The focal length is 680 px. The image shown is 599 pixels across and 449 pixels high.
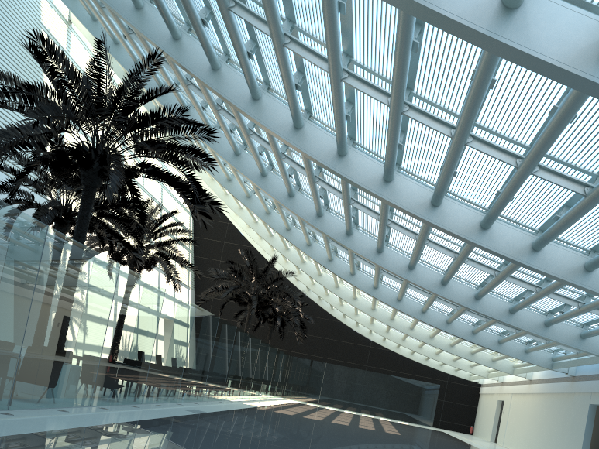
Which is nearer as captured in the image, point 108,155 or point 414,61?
point 414,61

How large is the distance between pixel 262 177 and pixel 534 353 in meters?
11.5

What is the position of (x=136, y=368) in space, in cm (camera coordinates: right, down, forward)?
(-344, 301, 1402)

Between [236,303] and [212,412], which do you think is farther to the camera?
[236,303]

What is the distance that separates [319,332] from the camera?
140 feet

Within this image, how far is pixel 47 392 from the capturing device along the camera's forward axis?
403 inches

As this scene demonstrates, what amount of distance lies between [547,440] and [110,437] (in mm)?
20279

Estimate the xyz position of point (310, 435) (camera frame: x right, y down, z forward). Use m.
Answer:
(0.25, 5.03, 15.65)

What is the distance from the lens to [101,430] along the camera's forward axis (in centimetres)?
931

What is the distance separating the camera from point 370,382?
4018 cm

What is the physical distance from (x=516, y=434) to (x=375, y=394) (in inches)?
472

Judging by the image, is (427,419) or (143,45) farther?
(427,419)

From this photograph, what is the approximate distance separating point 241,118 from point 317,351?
28.9 meters

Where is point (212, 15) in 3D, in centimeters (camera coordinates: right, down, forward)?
(-143, -338, 1198)

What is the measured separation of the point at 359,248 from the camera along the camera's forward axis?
1831cm

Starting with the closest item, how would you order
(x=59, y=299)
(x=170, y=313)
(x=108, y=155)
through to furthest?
1. (x=59, y=299)
2. (x=108, y=155)
3. (x=170, y=313)

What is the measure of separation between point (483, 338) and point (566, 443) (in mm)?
4507

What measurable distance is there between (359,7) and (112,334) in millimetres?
7391

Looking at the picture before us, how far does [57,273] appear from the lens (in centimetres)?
1015

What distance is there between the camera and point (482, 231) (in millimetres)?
11991

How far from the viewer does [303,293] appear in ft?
142

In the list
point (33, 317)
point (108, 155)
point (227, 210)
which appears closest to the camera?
point (33, 317)

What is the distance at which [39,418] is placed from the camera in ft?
29.8
